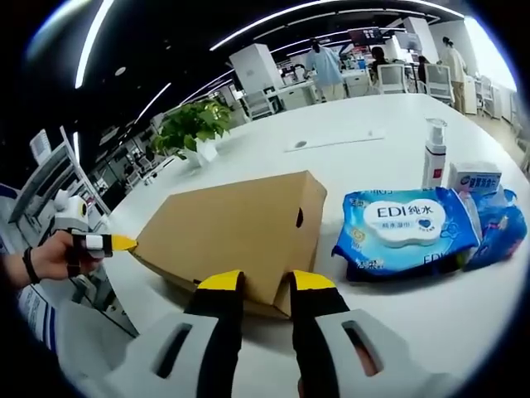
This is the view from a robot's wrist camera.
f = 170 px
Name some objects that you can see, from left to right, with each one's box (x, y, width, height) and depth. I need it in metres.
1. white office chair: [127, 170, 14, 19]; 4.190 m
2. white office chair: [139, 157, 14, 15]; 4.797 m
3. green potted plant: [153, 100, 77, 66]; 0.615 m
4. white office chair: [243, 92, 32, 28]; 3.017 m

